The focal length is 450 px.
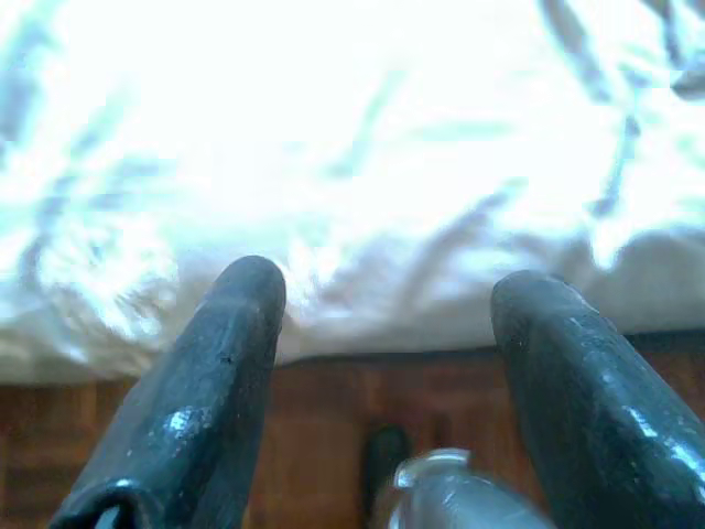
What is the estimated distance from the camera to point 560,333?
7.1 centimetres

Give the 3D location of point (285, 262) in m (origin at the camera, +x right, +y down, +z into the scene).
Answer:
(-0.038, -0.001, 0.249)

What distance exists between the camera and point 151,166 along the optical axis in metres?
0.254

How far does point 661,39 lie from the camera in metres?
0.245

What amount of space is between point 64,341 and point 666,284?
0.351 meters

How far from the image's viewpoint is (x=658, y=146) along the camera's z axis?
241 mm

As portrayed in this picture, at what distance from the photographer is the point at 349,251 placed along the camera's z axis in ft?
0.814

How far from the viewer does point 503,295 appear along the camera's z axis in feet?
0.312

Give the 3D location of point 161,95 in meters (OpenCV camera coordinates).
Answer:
(-0.112, -0.099, 0.257)

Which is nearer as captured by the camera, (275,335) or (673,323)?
(275,335)

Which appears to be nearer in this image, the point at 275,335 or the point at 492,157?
the point at 275,335

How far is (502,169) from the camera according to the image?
24.5cm

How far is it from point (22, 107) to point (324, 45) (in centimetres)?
18.2

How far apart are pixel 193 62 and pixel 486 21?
0.172 metres

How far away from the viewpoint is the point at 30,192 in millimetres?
256

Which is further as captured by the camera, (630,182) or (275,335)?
(630,182)

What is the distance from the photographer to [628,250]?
0.788 feet

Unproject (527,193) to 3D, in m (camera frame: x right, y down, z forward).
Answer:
(0.097, -0.039, 0.243)

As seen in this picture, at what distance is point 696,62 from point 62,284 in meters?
0.385

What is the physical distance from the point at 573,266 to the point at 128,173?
0.845 feet

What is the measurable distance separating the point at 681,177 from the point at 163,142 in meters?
0.293
